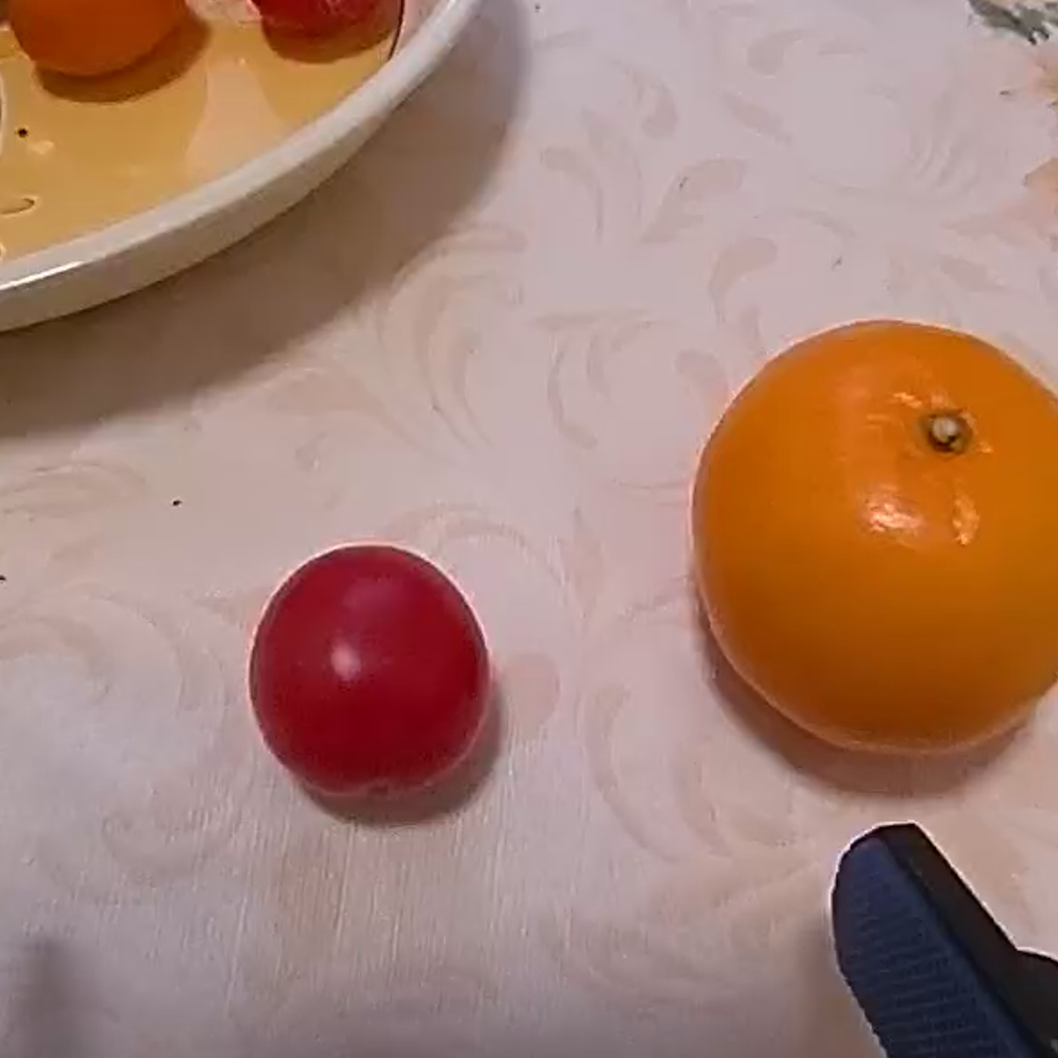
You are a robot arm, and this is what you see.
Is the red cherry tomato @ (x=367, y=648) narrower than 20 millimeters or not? No
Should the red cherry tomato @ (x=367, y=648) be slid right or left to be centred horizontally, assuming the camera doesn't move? Right
